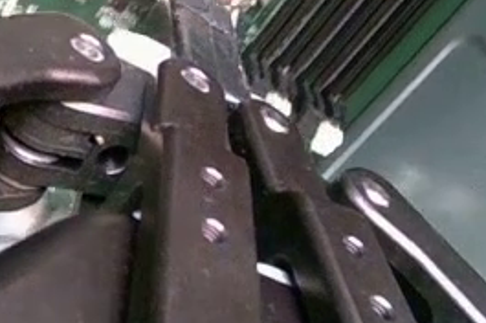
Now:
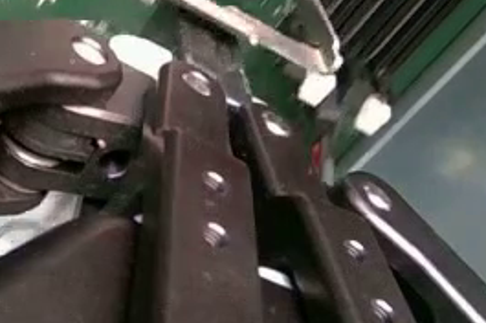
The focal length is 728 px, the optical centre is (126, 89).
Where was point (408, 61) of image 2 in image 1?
[360, 88]
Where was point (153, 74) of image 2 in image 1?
moved
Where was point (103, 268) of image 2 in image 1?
on the gripper
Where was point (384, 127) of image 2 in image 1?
[338, 149]
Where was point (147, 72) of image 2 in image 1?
moved
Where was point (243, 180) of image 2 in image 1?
on the gripper
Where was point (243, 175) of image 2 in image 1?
on the gripper
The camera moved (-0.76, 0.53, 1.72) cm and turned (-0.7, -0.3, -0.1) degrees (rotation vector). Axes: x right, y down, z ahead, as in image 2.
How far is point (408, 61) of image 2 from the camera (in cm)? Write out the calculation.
Match in image 1: (360, 88)
Lens distortion: small
With the camera's turn undone = (360, 88) rotated by (0.7, 0.3, 0.1) degrees = (364, 80)
Parallax in x = 364 - 408 = -44 px
Pixels from centre = 364 - 126 = 238 px
Depth = (focal length · move right - pixels from centre · move ahead) / parallax = (728 · (-0.76) - 238 · 1.72) / (-44) = (-553.28 - 409.36) / (-44) = -962.64 / (-44) = 21.9 cm
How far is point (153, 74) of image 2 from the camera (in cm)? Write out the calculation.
Match in image 1: it moved, so can't triangulate
Depth by eye ≈ 13.1 cm
